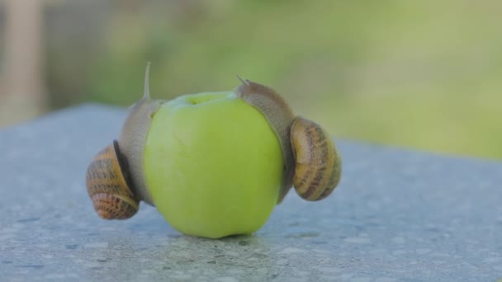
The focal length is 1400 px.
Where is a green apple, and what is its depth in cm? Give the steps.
Position in the image: (213, 164)
Endpoints: (180, 96), (246, 233)
Apparent size = √((246 − 180)² + (233 − 96)²) = 152 px
Real size ≈ 7.0 cm
Distance from the camera = focal length × real size / apparent size = 1400 × 7.0 / 152 = 64.5 cm
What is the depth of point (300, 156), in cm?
65.1
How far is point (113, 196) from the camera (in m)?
0.67
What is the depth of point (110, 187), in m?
0.67
